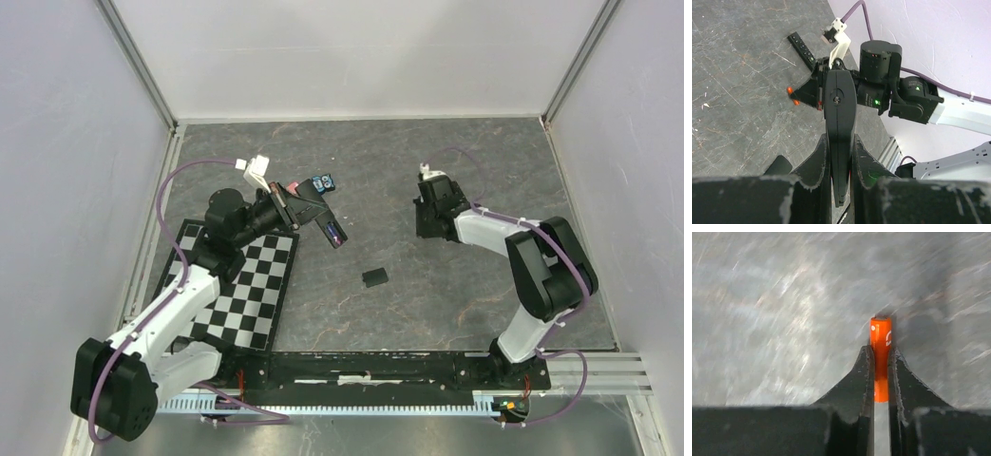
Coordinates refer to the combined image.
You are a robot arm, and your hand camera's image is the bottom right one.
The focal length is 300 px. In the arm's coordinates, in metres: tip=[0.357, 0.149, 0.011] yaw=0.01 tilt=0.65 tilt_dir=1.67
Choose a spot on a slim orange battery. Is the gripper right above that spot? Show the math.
Slim orange battery: pixel (880, 333)
Going straight down, the gripper lands at: (883, 349)
Gap right in the picture ≈ 0.000 m
Gap up in the picture ≈ 0.012 m
Picture right, in the arm's axes = (cos(yaw), sin(yaw)) = (cos(0.01), sin(0.01)) = (1.000, 0.010)
Picture up, in the arm's axes = (-sin(yaw), cos(yaw)) = (-0.010, 1.000)
Move = gap right × picture right + gap up × picture up = 0.000 × (1.000, 0.010) + 0.012 × (-0.010, 1.000) = (0.000, 0.012) m
New position = tip + move = (0.357, 0.149) + (0.000, 0.012) = (0.357, 0.161) m
Distance to move = √(0.000² + 0.012²) = 0.012 m
Lined up (within 0.02 m)? 0.012 < 0.02, so yes
